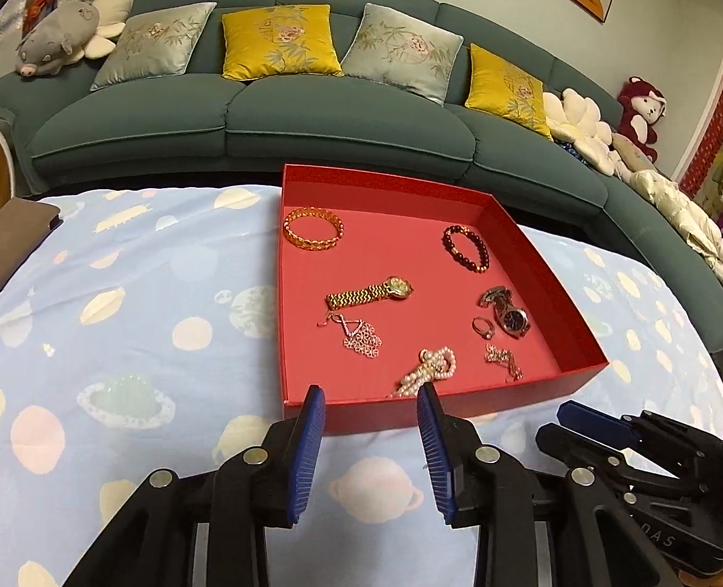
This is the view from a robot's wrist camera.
Taking the spot at pixel (x=514, y=361) as the reference, the spot at pixel (x=313, y=182) is farther away by 6cm.
Taking the spot at pixel (x=379, y=370) as the reference, the spot at pixel (x=143, y=168) is farther away by 50cm.
Taking the spot at pixel (x=328, y=406) as the reference, the spot at pixel (x=591, y=215) is farther away by 89cm.
The distance from the spot at pixel (x=514, y=361) to the spot at pixel (x=379, y=370) is 12cm.
Looking through the camera, the spot at pixel (x=562, y=210) is about 102cm away.
The segment joining the spot at pixel (x=313, y=182) and the spot at pixel (x=143, y=168) has a length of 74cm.
